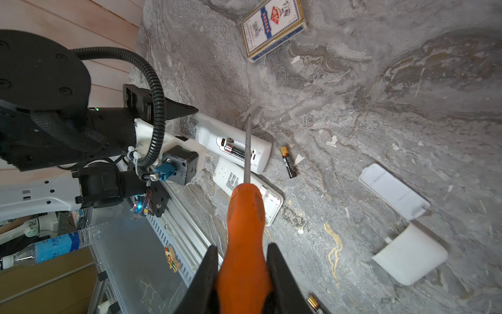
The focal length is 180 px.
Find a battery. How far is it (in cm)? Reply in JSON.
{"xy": [286, 158], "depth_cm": 24.6}
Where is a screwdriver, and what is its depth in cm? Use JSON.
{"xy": [243, 280], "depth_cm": 6.5}
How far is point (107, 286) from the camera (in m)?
0.649
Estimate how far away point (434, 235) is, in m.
0.173
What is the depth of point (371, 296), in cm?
20.2
